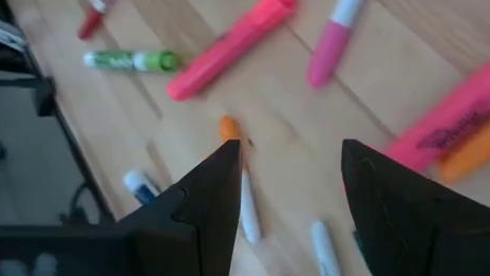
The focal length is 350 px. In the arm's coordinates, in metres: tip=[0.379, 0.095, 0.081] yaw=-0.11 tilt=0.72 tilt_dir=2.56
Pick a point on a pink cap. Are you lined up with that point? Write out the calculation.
Pink cap: at (330, 53)
Going straight down, the gripper lands at: (386, 120)
Error right in the picture: about -0.028 m
Error up in the picture: about 0.035 m
Picture right, in the arm's axes = (cos(yaw), sin(yaw)) = (cos(-0.11), sin(-0.11)) = (0.994, -0.110)
Picture up, in the arm's axes = (-sin(yaw), cos(yaw)) = (0.110, 0.994)
Move = error right * picture right + error up * picture up = -0.028 * (0.994, -0.110) + 0.035 * (0.110, 0.994) = (-0.024, 0.038) m
New position = tip + move = (0.379, 0.095) + (-0.024, 0.038) = (0.355, 0.133) m
Length of the move = sqrt((-0.024)^2 + 0.038^2) = 0.045 m
Lined up (within 0.02 m)? 0.045 >= 0.02, so no
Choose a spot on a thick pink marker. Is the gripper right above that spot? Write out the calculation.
Thick pink marker: at (233, 42)
Going straight down, the gripper lands at: (386, 120)
Error right in the picture: about -0.092 m
Error up in the picture: about 0.043 m
Picture right, in the arm's axes = (cos(yaw), sin(yaw)) = (cos(-0.11), sin(-0.11)) = (0.994, -0.110)
Picture up, in the arm's axes = (-sin(yaw), cos(yaw)) = (0.110, 0.994)
Move = error right * picture right + error up * picture up = -0.092 * (0.994, -0.110) + 0.043 * (0.110, 0.994) = (-0.087, 0.053) m
New position = tip + move = (0.379, 0.095) + (-0.087, 0.053) = (0.292, 0.148) m
Length of the move = sqrt((-0.087)^2 + 0.053^2) = 0.102 m
Lined up (within 0.02 m)? 0.102 >= 0.02, so no
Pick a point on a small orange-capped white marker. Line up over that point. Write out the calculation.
Small orange-capped white marker: at (250, 217)
Going straight down, the gripper lands at: (386, 120)
Error right in the picture: about -0.087 m
Error up in the picture: about -0.074 m
Picture right, in the arm's axes = (cos(yaw), sin(yaw)) = (cos(-0.11), sin(-0.11)) = (0.994, -0.110)
Picture up, in the arm's axes = (-sin(yaw), cos(yaw)) = (0.110, 0.994)
Move = error right * picture right + error up * picture up = -0.087 * (0.994, -0.110) + (-0.074) * (0.110, 0.994) = (-0.095, -0.064) m
New position = tip + move = (0.379, 0.095) + (-0.095, -0.064) = (0.284, 0.031) m
Length of the move = sqrt((-0.095)^2 + (-0.064)^2) = 0.115 m
Already lined up (within 0.02 m)? 0.115 >= 0.02, so no
